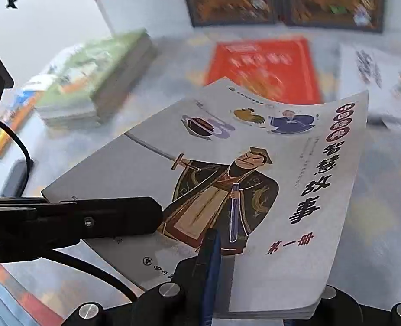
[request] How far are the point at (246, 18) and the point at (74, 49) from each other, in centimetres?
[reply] 59.2 cm
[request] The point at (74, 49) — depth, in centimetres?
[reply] 77.0 cm
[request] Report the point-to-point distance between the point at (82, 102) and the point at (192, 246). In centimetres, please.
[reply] 36.0 cm
